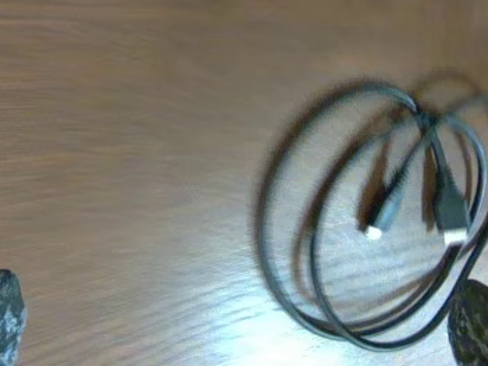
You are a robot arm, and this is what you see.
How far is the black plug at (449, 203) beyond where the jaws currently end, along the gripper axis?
181 mm ahead.
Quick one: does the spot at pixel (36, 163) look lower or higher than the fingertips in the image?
In the image, the spot at pixel (36, 163) appears higher than the fingertips.
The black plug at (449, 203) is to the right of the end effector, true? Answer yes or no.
yes
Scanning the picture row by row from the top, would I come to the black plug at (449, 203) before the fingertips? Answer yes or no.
Yes.
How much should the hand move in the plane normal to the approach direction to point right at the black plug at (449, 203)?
It's 136 mm to the right and 99 mm down.
